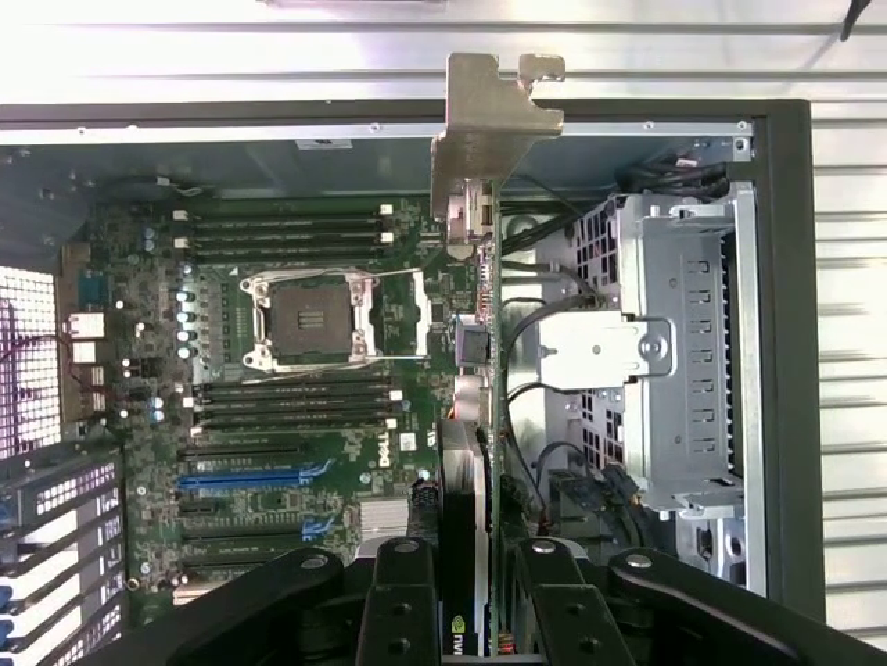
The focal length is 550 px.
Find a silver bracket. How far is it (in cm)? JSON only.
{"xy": [589, 347], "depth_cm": 34.1}
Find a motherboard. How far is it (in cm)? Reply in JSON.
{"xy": [272, 347], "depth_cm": 40.3}
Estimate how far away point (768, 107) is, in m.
0.280
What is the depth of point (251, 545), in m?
0.405
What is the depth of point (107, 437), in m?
0.394
